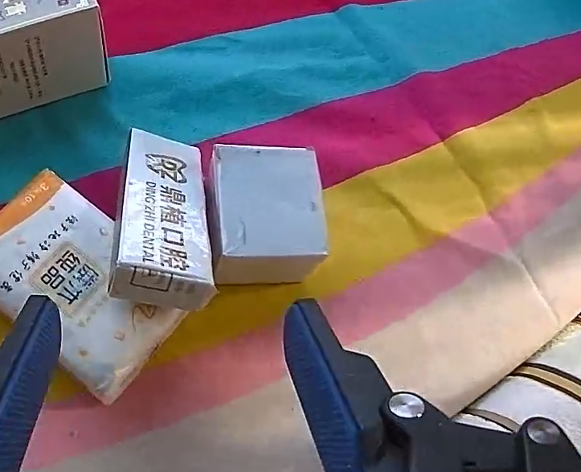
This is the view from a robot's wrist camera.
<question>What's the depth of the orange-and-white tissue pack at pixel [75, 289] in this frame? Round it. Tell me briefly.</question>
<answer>Approximately 15 centimeters.</answer>
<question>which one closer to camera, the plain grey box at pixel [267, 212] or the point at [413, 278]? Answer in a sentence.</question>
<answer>The closer one is the plain grey box at pixel [267, 212].</answer>
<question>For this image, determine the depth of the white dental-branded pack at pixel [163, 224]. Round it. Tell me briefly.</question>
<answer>Maybe 16 centimeters.</answer>
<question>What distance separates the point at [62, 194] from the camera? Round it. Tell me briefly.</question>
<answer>Roughly 16 centimeters from the viewpoint.</answer>
